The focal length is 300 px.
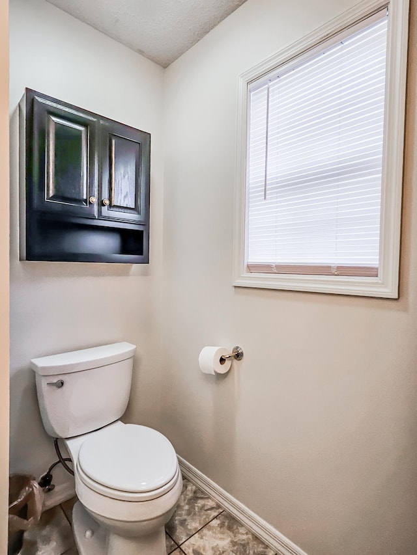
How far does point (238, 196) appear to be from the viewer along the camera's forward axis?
1.53 m

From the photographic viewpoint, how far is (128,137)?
164 centimetres

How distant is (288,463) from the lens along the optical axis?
1.34m

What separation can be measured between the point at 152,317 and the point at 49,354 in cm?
65

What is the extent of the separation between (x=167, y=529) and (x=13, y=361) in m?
1.11

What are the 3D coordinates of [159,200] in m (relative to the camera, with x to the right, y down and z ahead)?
(-0.33, -0.51, 2.02)

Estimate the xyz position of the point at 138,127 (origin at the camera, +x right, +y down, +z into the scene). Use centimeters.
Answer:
(-44, -94, 189)

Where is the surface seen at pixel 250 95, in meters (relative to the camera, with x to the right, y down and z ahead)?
(0.21, -0.90, 1.49)

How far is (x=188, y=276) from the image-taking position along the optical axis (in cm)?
184

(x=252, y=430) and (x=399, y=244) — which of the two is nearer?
(x=399, y=244)

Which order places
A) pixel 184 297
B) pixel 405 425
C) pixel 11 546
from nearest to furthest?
pixel 405 425
pixel 11 546
pixel 184 297

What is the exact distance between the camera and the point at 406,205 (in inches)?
39.4

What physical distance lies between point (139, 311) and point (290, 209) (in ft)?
3.71

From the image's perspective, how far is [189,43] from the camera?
1775mm

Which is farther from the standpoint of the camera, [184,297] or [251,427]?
[184,297]

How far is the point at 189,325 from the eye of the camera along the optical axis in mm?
1845

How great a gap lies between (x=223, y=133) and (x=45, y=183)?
0.92m

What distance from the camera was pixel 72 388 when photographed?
1471mm

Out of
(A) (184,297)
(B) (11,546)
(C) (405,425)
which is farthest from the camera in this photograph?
(A) (184,297)

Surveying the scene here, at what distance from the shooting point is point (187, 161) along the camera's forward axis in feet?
5.98

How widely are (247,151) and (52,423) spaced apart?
1617mm

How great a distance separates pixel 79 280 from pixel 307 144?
4.39 feet

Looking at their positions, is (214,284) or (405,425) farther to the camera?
(214,284)
